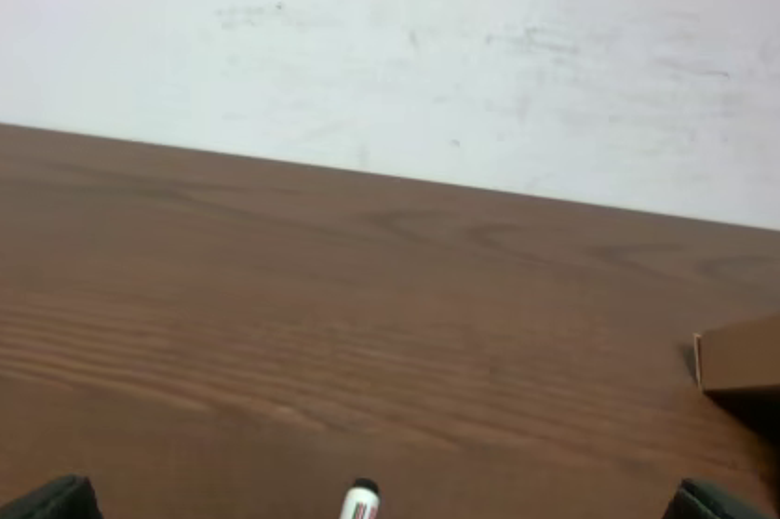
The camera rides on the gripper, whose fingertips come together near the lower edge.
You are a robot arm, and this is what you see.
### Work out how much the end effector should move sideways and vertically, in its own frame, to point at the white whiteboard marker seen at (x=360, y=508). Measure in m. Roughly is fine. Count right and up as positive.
-0.01, -0.13

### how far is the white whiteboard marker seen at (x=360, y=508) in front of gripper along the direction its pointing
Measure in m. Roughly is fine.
0.13

